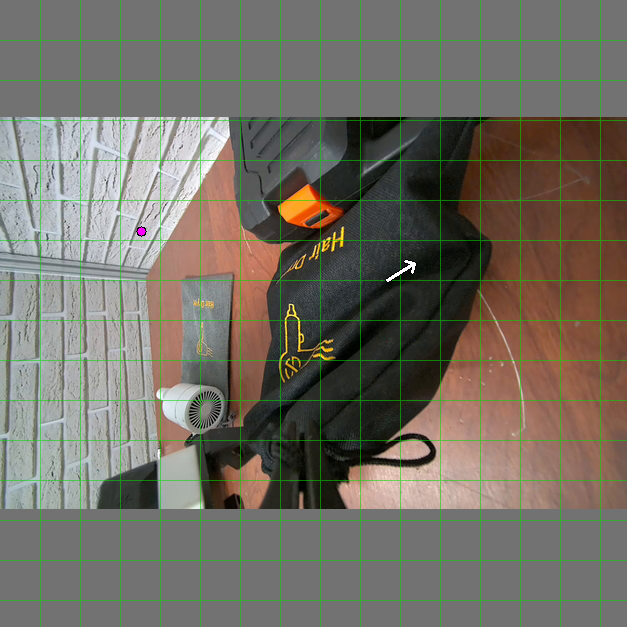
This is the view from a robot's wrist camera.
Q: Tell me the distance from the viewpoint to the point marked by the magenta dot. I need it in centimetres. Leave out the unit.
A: 60.1
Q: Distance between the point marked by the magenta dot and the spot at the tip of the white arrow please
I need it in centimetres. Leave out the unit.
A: 71.7
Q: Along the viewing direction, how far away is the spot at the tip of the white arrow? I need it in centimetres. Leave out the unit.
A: 12.1
